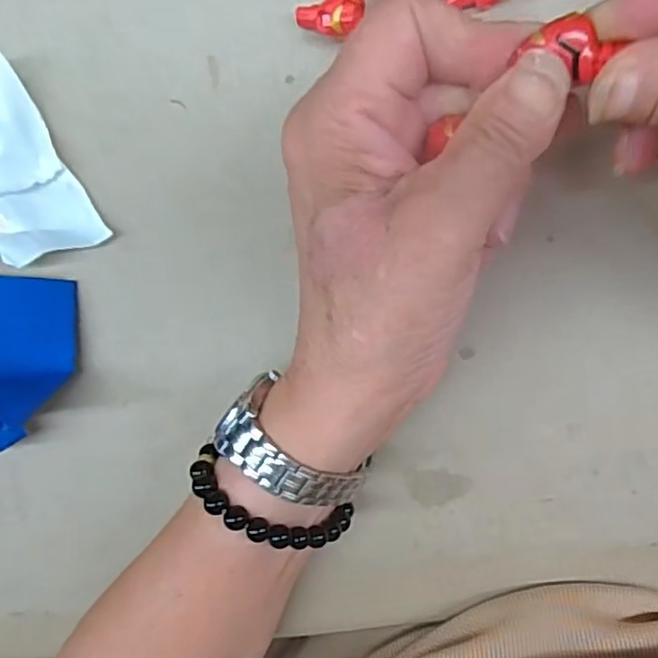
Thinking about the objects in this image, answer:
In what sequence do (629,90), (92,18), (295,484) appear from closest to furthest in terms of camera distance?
(629,90) < (295,484) < (92,18)

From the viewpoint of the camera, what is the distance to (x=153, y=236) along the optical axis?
265 mm

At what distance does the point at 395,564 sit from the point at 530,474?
69 millimetres

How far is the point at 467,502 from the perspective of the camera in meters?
0.24

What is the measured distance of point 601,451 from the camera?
0.23 m

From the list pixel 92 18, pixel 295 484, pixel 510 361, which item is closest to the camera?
pixel 295 484

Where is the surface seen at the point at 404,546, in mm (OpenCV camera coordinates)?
(33, 93, 251)

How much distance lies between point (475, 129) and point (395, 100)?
0.02 metres

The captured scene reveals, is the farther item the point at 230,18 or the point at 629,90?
the point at 230,18

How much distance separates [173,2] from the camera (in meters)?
0.26

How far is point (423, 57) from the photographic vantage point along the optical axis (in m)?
0.18

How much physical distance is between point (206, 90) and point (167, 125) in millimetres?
20

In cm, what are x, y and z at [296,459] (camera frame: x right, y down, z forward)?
(-0.9, 4.2, 19.3)

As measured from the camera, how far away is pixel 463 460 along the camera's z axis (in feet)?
0.81

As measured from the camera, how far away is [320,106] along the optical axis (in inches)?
6.98

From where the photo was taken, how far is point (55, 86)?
27.2cm

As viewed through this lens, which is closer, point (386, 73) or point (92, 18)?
point (386, 73)

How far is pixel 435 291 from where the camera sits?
16.9 cm

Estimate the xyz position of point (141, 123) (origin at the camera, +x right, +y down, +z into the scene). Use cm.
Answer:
(-6.9, -7.6, 26.5)

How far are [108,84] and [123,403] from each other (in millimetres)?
124

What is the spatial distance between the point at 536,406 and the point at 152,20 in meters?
0.21

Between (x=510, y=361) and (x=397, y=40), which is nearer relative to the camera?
(x=397, y=40)
